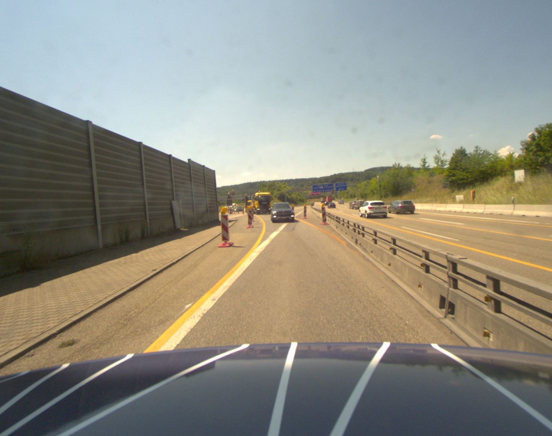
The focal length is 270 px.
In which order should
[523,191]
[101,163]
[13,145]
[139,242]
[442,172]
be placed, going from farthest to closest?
[442,172] → [523,191] → [139,242] → [101,163] → [13,145]

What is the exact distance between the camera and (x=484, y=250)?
8.19 m

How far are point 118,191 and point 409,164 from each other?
78938 millimetres

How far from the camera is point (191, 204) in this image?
23.4m

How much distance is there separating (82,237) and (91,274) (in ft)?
13.6

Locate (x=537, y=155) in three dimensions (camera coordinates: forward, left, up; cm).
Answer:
(2456, -2545, 610)

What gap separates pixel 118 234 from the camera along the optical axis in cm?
1333

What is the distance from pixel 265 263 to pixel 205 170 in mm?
21882

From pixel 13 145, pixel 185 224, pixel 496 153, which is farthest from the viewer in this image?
pixel 496 153

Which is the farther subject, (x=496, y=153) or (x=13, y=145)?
(x=496, y=153)

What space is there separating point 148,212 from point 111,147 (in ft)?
13.9

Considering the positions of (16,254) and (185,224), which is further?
(185,224)

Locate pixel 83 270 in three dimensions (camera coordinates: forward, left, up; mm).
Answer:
(8562, 5629, -1510)

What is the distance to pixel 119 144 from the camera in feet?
45.8

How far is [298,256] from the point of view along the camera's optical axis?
28.7ft

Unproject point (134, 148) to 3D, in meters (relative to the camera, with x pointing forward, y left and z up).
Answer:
(15.23, 7.60, 3.77)

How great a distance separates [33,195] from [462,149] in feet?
217

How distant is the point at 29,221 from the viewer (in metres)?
9.10

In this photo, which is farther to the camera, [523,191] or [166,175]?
[523,191]

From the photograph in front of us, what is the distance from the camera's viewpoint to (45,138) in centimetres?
979

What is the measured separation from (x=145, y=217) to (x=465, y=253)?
50.3 ft

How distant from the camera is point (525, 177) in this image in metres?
27.4

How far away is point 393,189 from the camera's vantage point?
72.9 metres
